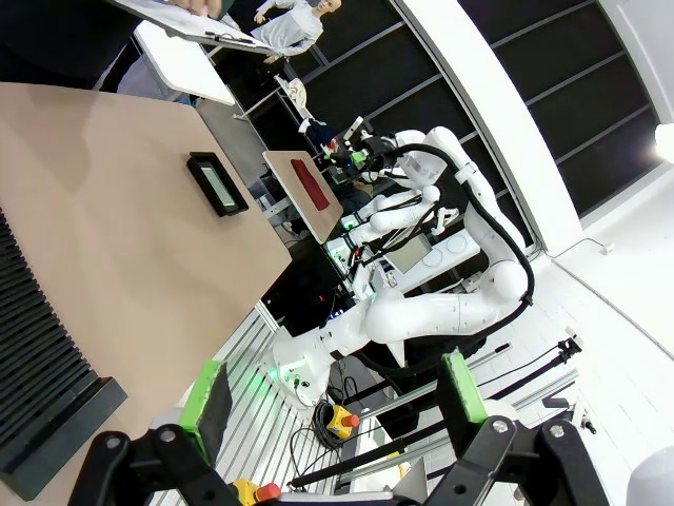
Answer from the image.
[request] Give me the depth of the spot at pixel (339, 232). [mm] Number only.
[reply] 2580
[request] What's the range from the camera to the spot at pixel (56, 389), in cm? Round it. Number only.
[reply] 30
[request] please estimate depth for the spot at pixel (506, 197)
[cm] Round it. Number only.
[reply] 467
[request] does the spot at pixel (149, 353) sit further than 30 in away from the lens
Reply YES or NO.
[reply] NO
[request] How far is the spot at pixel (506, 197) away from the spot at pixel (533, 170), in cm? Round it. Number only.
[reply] 55
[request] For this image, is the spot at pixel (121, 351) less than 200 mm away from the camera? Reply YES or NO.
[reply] NO
